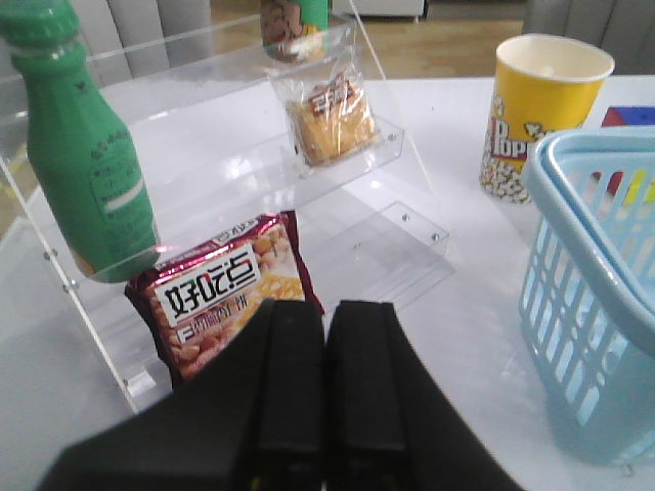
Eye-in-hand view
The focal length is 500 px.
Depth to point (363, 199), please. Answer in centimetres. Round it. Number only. 64
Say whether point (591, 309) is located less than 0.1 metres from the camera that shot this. No
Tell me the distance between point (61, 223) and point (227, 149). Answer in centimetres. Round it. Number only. 39
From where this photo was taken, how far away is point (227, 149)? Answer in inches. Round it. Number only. 29
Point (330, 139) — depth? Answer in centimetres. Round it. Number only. 48
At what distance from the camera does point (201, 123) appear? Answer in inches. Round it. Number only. 31
